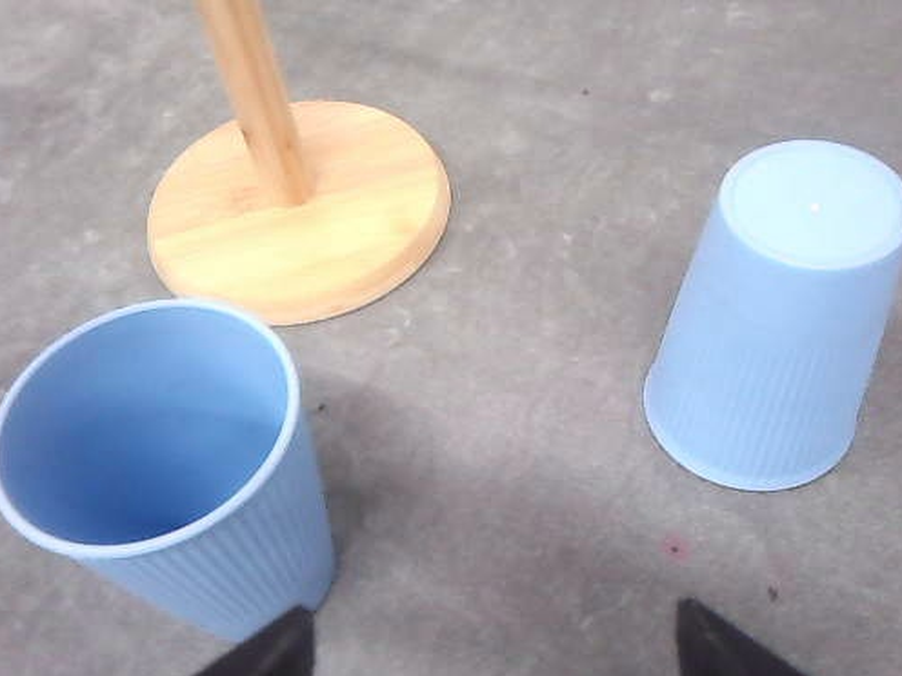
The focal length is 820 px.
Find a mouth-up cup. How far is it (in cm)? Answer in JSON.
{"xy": [170, 464], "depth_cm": 28.7}
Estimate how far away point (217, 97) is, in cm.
47.7
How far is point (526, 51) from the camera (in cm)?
48.2
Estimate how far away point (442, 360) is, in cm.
36.3
